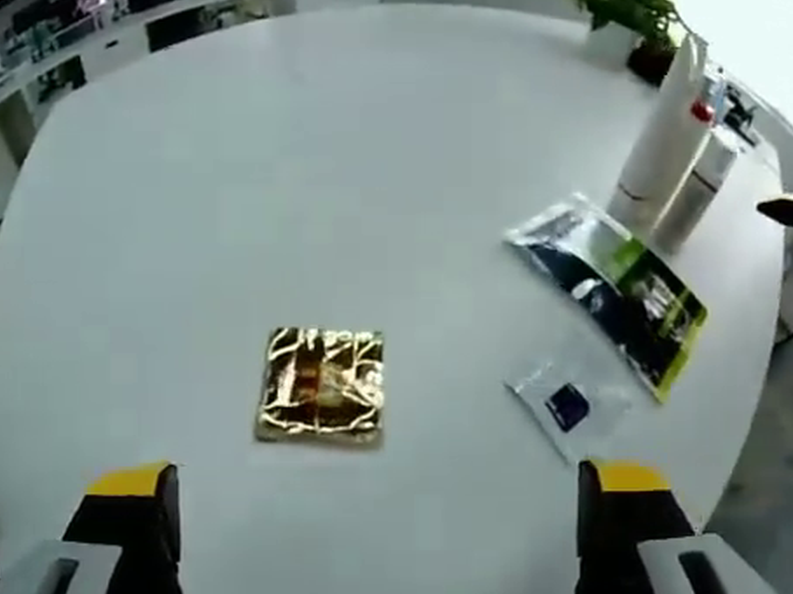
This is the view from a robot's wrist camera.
viewer distance to the tall white squeeze tube at <643, 193> = 9.2 inches.
camera range to the gold foil packet at <322, 385> = 7.3 inches.
the gold foil packet at <322, 385>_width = 2.4 inches.
